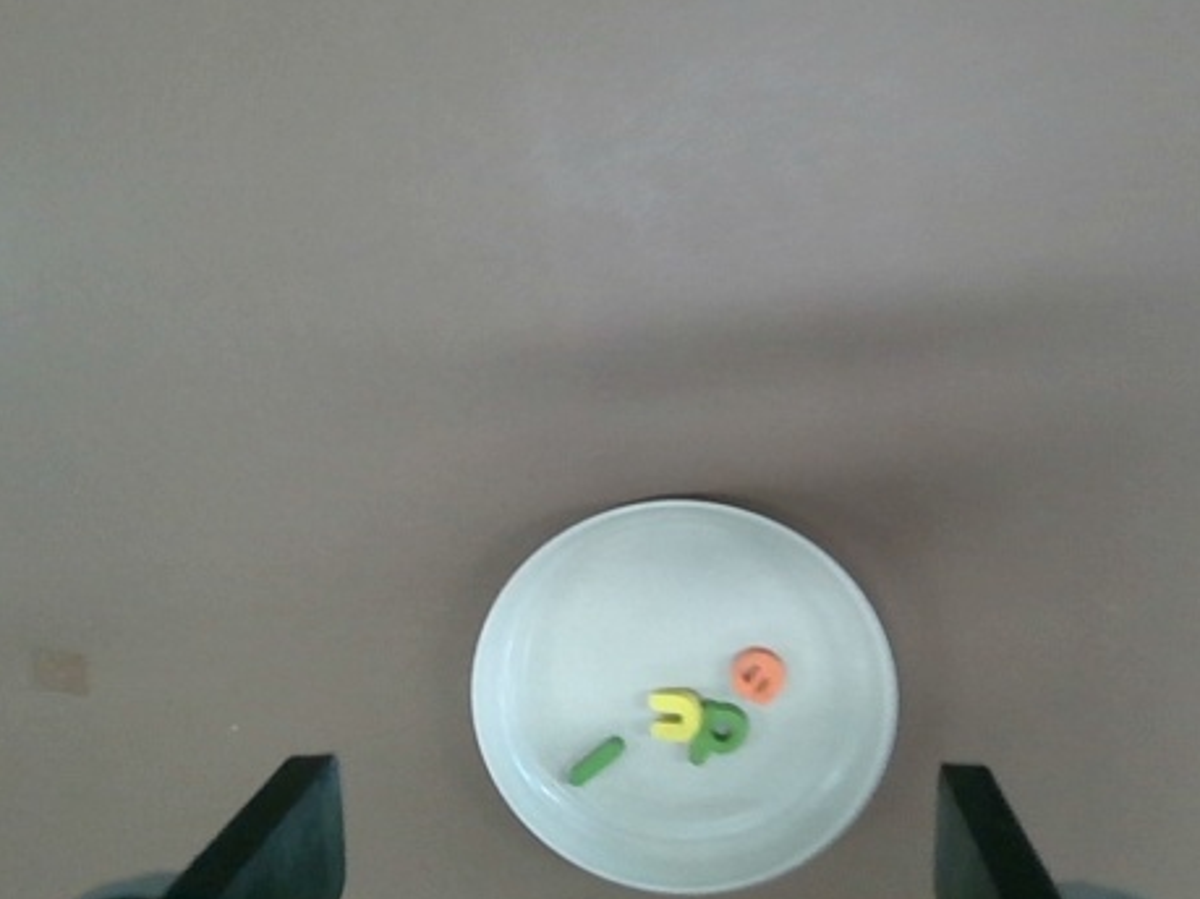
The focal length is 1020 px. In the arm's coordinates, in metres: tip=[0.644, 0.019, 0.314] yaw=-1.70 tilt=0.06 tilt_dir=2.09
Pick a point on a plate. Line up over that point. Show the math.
Plate: at (641, 599)
Spot straight below the gripper: (717, 439)
Error right in the image ≈ -0.037 m
Error up in the image ≈ -0.077 m
Image right, in the arm's axes = (cos(yaw), sin(yaw)) = (cos(-1.70), sin(-1.70)) = (-0.129, -0.992)
Image up, in the arm's axes = (-sin(yaw), cos(yaw)) = (0.992, -0.129)
Move = error right × image right + error up × image up = -0.037 × (-0.129, -0.992) + (-0.077) × (0.992, -0.129) = (-0.072, 0.047) m
Goal = tip + move = (0.644, 0.019) + (-0.072, 0.047) = (0.572, 0.066) m
Length of the move = √((-0.072)² + 0.047²) = 0.086 m
Lined up before moving (within 0.02 m)? 0.086 ≥ 0.02, so no
